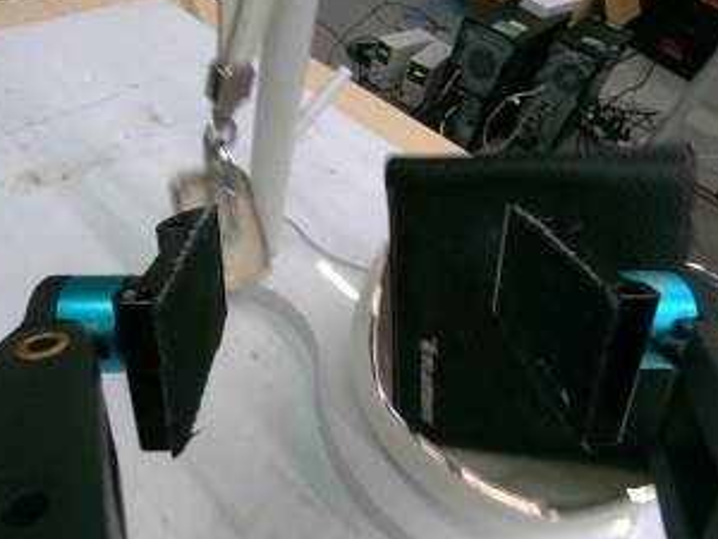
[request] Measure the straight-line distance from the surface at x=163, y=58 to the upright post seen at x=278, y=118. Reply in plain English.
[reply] About 26.6 centimetres, straight-line.
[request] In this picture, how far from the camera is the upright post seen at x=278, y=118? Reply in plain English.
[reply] That's 22.8 centimetres.
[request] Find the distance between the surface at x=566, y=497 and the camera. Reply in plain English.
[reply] The camera is 17.2 centimetres from the surface at x=566, y=497.
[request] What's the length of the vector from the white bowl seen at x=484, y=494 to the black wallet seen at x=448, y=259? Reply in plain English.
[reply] roughly 8.0 centimetres
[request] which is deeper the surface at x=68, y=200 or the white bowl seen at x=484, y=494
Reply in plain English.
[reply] Probably the surface at x=68, y=200.
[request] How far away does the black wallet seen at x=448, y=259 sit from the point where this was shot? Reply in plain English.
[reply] It's about 19.1 centimetres away.
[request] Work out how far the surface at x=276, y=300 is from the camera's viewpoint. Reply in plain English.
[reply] 27.8 centimetres, roughly.
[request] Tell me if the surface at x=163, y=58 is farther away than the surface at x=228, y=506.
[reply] Yep.
